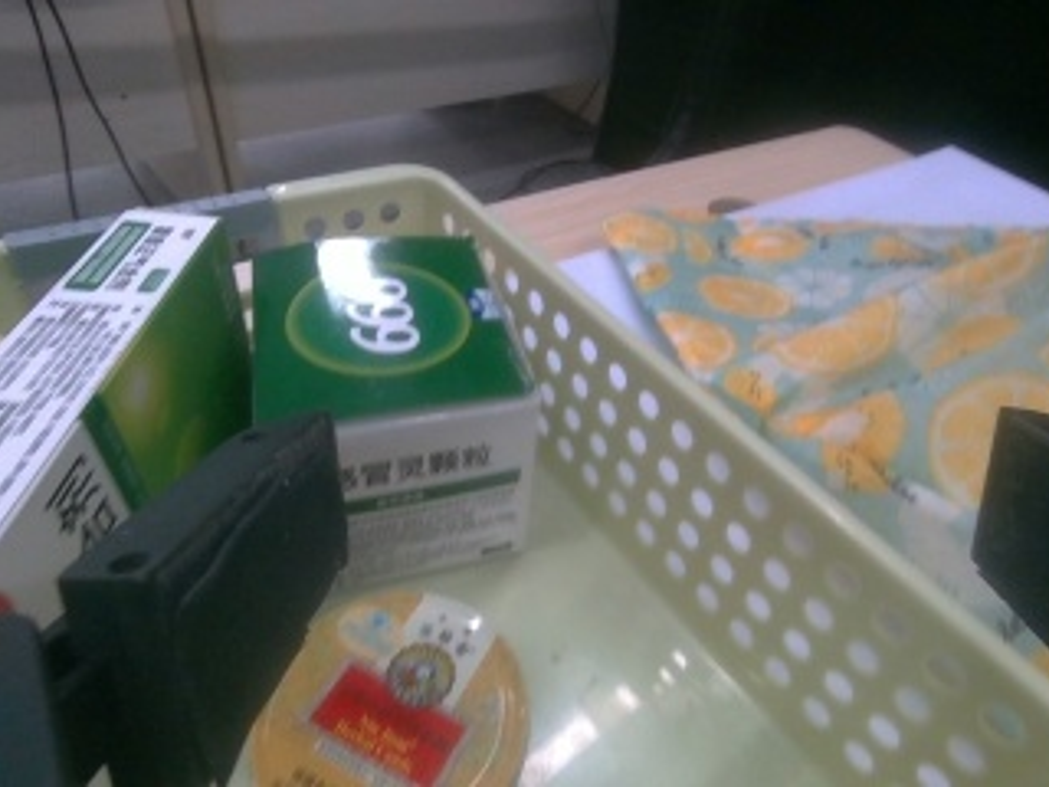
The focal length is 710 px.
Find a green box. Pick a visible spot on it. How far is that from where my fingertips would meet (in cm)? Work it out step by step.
Where the fingertips would meet: at (647, 441), depth ~ 11.4 cm
Green box: at (385, 349), depth ~ 20.7 cm
Ahead = object depth - fingertip depth = 20.7 - 11.4 = 9.3 cm
Right of the fingertips ~ -6.8 cm
Down from the fingertips ~ -2.1 cm
Distance = sqrt(ahead**2 + right**2 + down**2) = sqrt(9.3**2 + (-6.8)**2 + (-2.1)**2) = 11.7 cm
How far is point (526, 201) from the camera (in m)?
0.491
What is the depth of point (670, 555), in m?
0.236
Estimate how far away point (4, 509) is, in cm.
13.4
